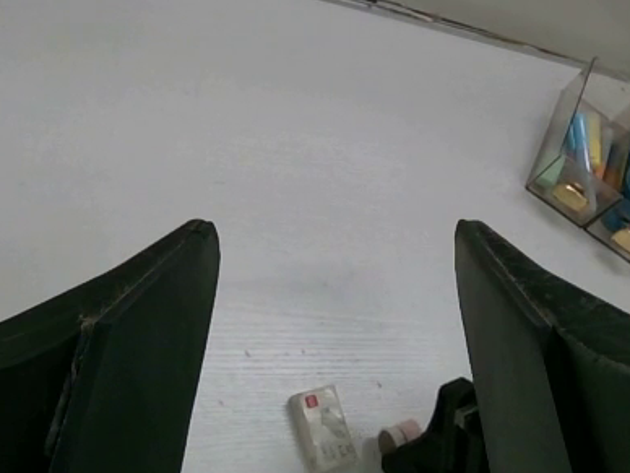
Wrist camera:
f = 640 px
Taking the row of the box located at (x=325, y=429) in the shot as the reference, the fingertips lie above it.
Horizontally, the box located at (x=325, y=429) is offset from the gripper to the left.
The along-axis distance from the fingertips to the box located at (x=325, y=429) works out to 5 cm.
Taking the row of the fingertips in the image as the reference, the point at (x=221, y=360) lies below it.
